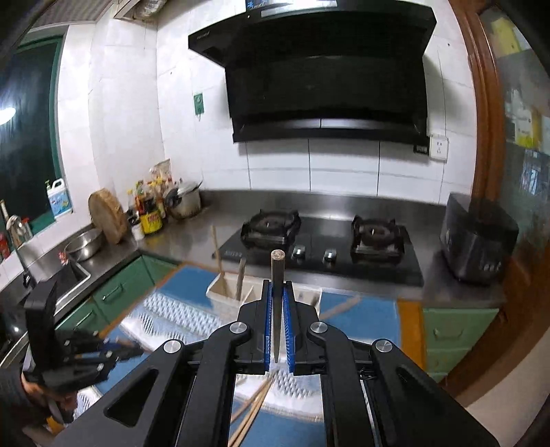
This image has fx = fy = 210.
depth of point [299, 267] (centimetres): 67.7
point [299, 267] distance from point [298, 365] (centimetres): 61.8
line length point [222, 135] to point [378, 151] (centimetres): 80.4
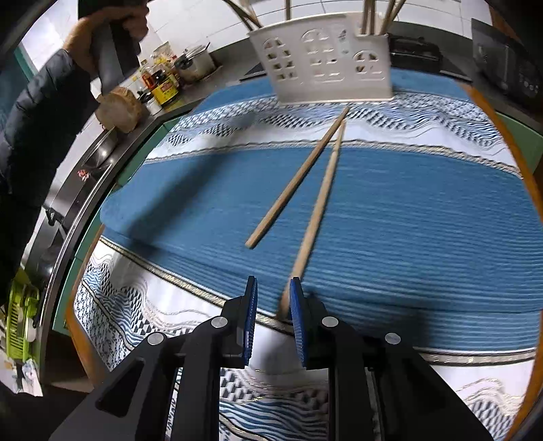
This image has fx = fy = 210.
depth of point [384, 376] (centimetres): 4.9
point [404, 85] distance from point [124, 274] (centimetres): 56.0
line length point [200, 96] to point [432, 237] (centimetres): 82.6
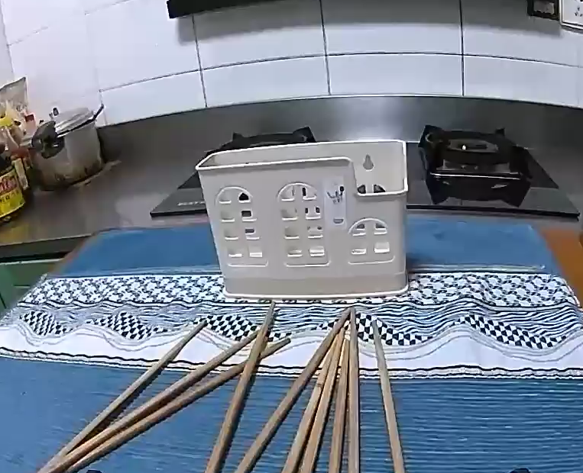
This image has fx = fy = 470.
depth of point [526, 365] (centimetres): 33.8
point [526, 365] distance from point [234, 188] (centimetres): 30.1
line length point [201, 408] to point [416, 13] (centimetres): 102.5
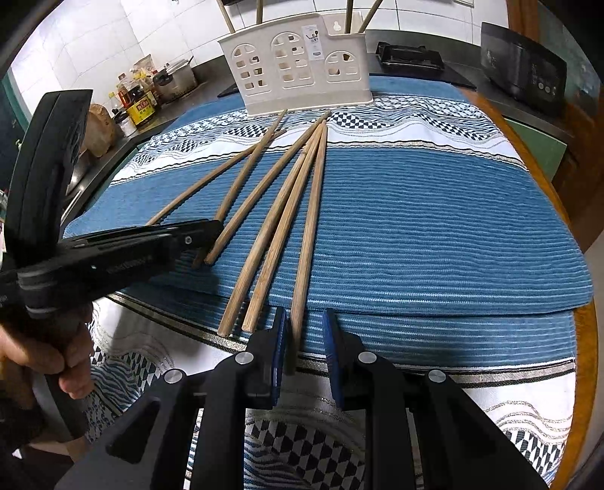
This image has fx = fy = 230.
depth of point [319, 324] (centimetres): 12.6
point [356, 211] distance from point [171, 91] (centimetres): 116.1
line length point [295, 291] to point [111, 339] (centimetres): 18.4
